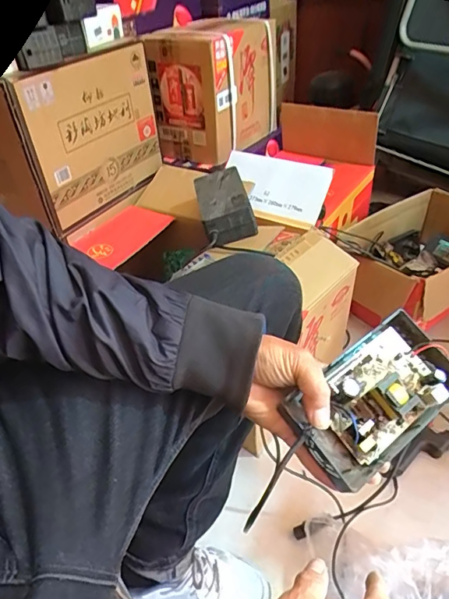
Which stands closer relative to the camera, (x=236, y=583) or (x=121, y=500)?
(x=121, y=500)

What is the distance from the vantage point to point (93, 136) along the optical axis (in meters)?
0.954

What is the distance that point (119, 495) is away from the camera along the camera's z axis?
0.377 meters

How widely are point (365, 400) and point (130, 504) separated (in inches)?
9.05

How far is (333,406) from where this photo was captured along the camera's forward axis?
40.8 cm

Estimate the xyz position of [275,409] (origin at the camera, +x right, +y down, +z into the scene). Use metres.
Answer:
(0.047, 0.102, 0.419)

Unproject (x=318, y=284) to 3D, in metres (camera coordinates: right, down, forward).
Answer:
(0.172, -0.028, 0.828)

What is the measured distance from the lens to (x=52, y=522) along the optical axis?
0.344 metres

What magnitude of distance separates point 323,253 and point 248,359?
0.500m

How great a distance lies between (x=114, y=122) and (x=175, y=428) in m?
0.782

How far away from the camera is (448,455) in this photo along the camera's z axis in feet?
2.777

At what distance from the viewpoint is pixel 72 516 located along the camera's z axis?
35.1 centimetres

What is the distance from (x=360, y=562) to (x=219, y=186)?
717 millimetres

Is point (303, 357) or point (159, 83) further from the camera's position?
point (159, 83)

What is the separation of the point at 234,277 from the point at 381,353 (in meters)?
0.176

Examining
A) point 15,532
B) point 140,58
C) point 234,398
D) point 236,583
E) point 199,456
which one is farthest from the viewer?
point 140,58

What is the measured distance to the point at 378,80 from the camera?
128.9 cm

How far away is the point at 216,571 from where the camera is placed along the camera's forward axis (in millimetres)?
659

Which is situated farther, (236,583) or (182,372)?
(236,583)

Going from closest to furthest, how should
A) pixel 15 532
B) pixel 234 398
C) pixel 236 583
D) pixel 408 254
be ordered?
pixel 15 532, pixel 234 398, pixel 236 583, pixel 408 254

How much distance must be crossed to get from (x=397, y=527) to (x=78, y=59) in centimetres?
103.2

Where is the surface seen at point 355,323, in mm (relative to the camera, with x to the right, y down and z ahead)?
(356, 65, 1229)

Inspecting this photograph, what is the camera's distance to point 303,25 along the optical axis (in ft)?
5.161
